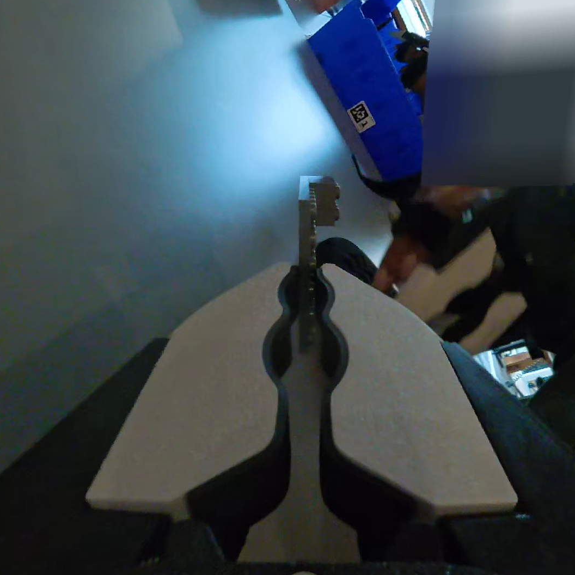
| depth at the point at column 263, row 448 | 7.0 centimetres |
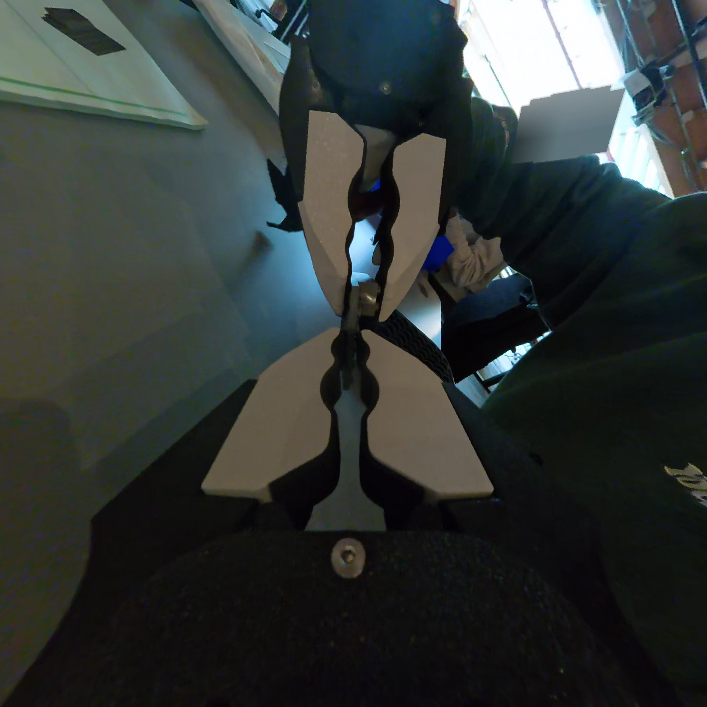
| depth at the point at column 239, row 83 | 37.8 centimetres |
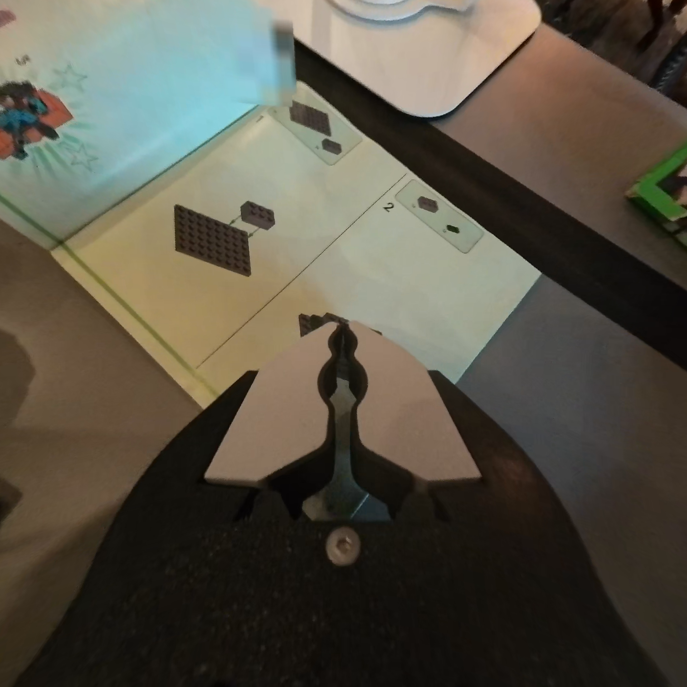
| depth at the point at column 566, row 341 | 15.8 centimetres |
